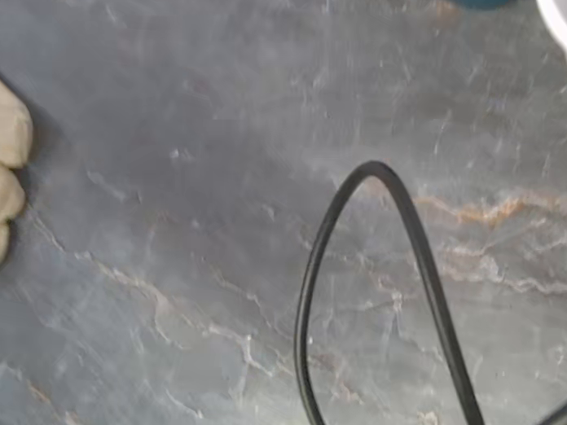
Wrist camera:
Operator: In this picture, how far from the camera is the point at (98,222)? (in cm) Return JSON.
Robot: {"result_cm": 36.8}
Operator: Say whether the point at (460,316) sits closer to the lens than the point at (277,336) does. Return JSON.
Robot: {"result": true}
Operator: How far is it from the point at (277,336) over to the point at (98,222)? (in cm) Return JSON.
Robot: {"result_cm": 13.3}
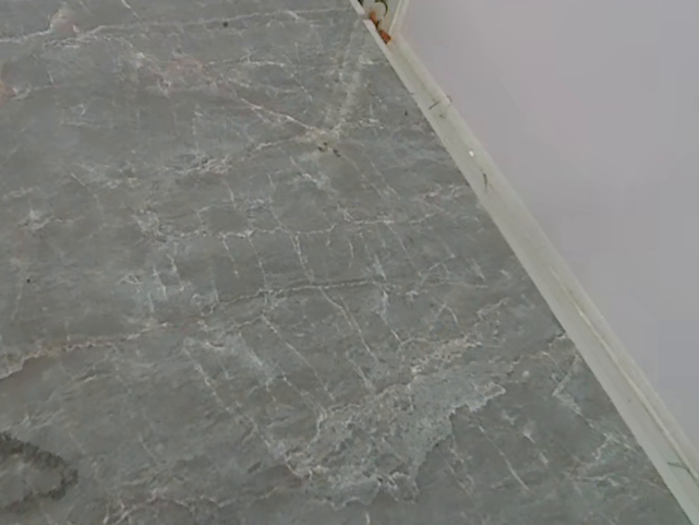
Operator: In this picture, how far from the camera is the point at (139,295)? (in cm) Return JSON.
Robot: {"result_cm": 27.1}
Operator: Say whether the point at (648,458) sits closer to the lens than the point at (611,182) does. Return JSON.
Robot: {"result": true}
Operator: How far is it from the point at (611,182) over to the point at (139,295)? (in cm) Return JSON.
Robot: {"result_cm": 22.1}
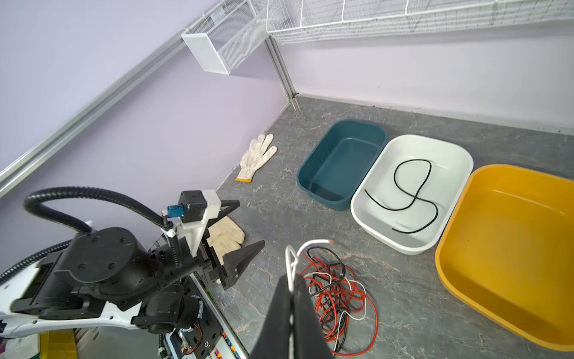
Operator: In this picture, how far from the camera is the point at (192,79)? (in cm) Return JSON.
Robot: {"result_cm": 63.1}
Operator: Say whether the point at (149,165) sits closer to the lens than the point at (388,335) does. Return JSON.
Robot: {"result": false}
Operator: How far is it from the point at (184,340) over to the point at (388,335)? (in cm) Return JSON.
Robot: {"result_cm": 44.4}
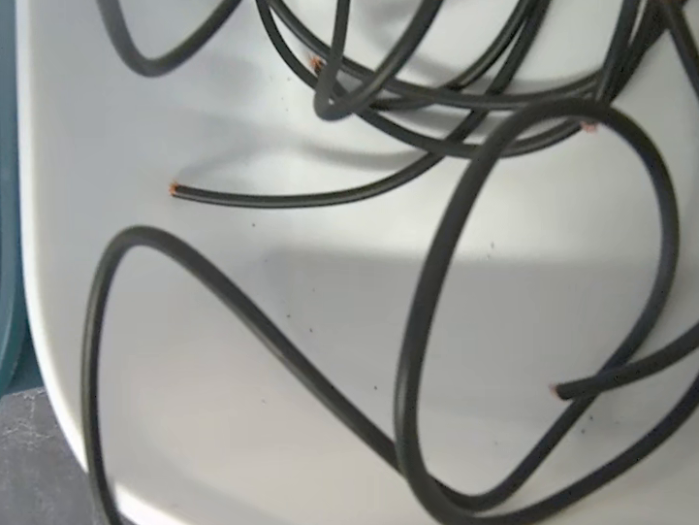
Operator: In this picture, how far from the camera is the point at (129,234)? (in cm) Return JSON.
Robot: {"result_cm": 16.1}
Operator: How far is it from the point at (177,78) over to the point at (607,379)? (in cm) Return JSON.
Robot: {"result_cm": 12.5}
